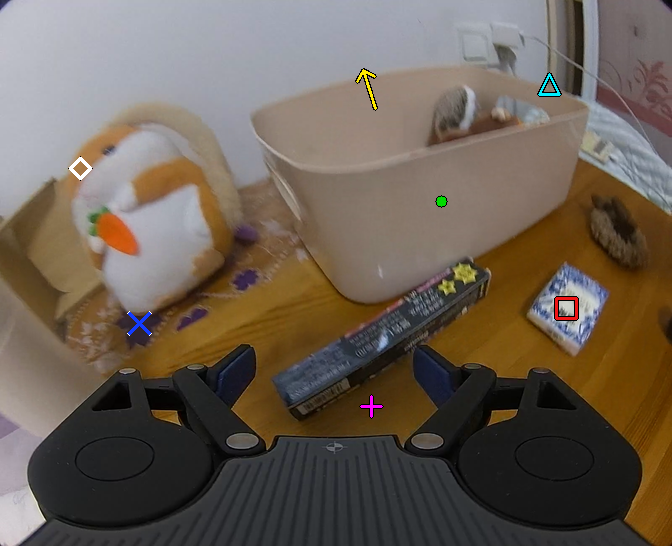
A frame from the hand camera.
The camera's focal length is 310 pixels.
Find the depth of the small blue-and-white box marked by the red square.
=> Around 175 mm.
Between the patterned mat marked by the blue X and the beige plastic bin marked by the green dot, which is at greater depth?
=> The patterned mat is more distant.
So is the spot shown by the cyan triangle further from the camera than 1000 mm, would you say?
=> no
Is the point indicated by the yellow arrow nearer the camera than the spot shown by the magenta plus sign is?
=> no
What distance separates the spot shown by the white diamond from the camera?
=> The camera is 178 mm from the spot shown by the white diamond.
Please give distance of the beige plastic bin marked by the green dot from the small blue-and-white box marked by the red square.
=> Around 121 mm.
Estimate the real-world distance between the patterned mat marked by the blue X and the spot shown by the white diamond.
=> Best guess: 160 mm.
